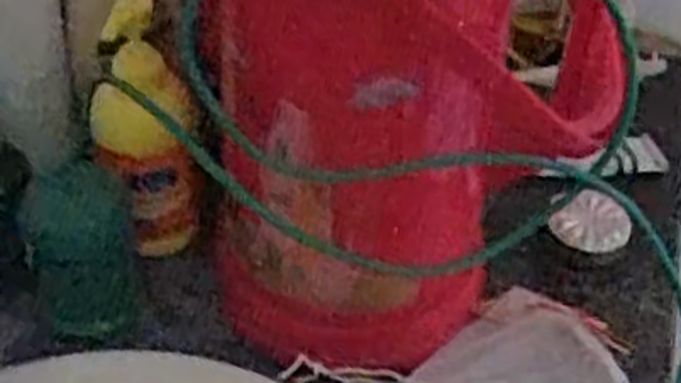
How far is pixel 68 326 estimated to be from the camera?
25.34 inches

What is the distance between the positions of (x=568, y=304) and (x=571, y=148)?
0.589ft

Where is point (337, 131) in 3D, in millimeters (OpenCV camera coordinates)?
(-1, -29, 530)

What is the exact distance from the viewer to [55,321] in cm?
64.3

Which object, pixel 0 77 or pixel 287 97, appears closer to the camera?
pixel 287 97

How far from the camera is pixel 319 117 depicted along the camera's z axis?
526 millimetres

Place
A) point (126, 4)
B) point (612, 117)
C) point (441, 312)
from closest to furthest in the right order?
1. point (612, 117)
2. point (126, 4)
3. point (441, 312)

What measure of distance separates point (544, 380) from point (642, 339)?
71 millimetres

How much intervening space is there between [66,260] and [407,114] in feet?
0.791

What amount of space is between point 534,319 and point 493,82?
219mm

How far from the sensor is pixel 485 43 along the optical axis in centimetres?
46.6

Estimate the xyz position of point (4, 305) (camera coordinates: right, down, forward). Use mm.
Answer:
(-194, 66, 641)

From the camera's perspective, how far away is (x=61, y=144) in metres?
0.637

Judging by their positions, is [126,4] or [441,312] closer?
[126,4]

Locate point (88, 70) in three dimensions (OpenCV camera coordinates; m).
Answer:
(-0.158, -0.076, 0.693)

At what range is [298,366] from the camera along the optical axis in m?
0.619

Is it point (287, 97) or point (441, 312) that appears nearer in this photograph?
point (287, 97)

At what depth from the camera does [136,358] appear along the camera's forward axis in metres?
0.621

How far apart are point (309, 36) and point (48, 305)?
0.254 meters

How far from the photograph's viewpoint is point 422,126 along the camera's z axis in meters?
0.513

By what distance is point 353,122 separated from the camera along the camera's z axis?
524 millimetres

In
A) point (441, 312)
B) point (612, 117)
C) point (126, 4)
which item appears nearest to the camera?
point (612, 117)

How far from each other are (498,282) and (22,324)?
283 millimetres
